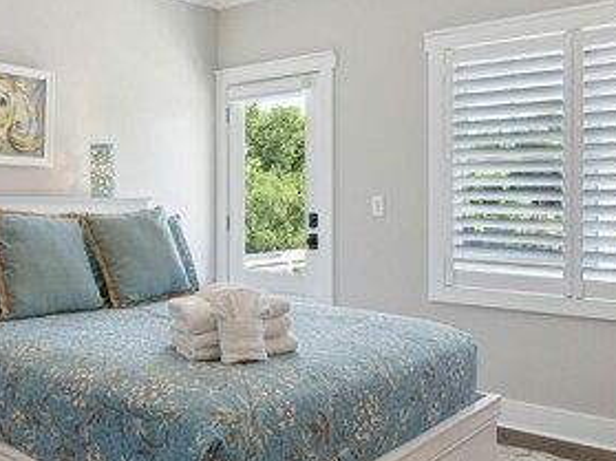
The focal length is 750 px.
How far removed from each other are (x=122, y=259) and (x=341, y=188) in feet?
5.81

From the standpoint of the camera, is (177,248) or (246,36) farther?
(246,36)

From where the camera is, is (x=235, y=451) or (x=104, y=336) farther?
(x=104, y=336)

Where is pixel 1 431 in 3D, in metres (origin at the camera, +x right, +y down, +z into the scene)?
(-1.00, 0.66, 2.37)

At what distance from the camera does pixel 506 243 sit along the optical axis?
4.09 meters

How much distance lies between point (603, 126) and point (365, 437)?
221 cm

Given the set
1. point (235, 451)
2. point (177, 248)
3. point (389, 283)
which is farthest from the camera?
point (389, 283)

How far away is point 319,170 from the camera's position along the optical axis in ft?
15.8

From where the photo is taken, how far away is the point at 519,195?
4039mm

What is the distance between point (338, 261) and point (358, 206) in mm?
378

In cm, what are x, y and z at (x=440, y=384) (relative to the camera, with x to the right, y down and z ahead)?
(46, 54, 274)

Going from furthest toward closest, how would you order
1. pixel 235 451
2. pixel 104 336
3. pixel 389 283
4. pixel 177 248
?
pixel 389 283 → pixel 177 248 → pixel 104 336 → pixel 235 451

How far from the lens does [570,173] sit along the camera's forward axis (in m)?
3.87

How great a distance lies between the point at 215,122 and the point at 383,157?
4.54ft

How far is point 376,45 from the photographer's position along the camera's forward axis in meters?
4.54

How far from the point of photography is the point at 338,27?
4693mm

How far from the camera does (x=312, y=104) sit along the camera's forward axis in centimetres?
483

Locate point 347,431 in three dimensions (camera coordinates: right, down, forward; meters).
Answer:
(0.11, 0.59, 2.24)

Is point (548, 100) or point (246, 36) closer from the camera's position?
point (548, 100)

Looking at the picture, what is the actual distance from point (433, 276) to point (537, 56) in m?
1.31

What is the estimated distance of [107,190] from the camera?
4.30 metres

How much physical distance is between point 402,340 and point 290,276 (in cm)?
230

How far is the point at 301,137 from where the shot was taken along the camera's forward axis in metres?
4.93
